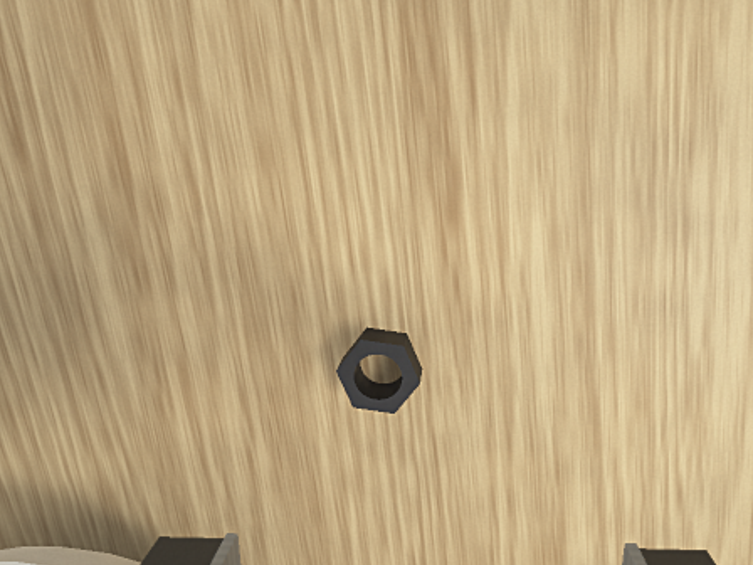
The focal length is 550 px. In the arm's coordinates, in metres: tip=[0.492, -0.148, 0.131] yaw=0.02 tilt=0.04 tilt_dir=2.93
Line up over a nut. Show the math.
Nut: at (375, 390)
Spot straight below the gripper: (441, 359)
Gap right in the picture ≈ -0.023 m
Gap up in the picture ≈ -0.010 m
Picture right, in the arm's axes = (cos(yaw), sin(yaw)) = (cos(0.02), sin(0.02)) = (1.000, 0.020)
Picture up, in the arm's axes = (-sin(yaw), cos(yaw)) = (-0.020, 1.000)
Move = gap right * picture right + gap up * picture up = -0.023 * (1.000, 0.020) + (-0.010) * (-0.020, 1.000) = (-0.023, -0.010) m
Target = tip + move = (0.492, -0.148) + (-0.023, -0.010) = (0.469, -0.158) m
Length of the move = sqrt((-0.023)^2 + (-0.010)^2) = 0.025 m
Lined up already (within 0.02 m)? 0.025 >= 0.02, so no
